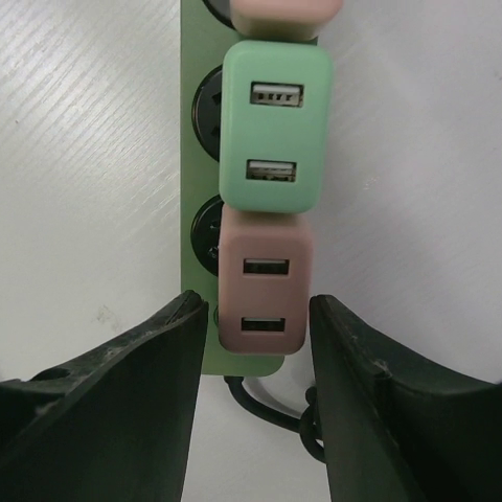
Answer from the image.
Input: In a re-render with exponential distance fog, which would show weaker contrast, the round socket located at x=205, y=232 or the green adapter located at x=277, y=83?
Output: the round socket
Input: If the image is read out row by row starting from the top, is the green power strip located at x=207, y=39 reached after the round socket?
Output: no
